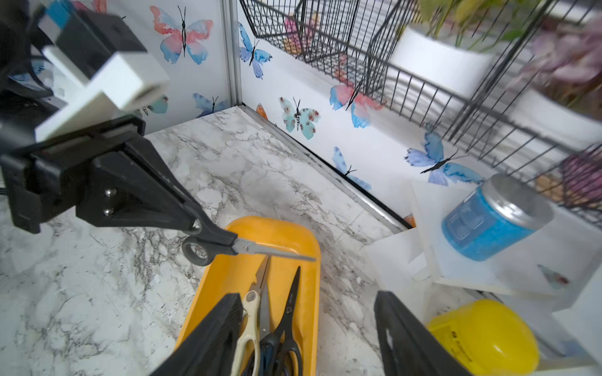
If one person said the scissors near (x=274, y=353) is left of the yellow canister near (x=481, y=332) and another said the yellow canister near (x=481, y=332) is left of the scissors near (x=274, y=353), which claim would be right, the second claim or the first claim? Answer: the first claim
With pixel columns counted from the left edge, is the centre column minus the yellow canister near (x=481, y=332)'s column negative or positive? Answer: negative
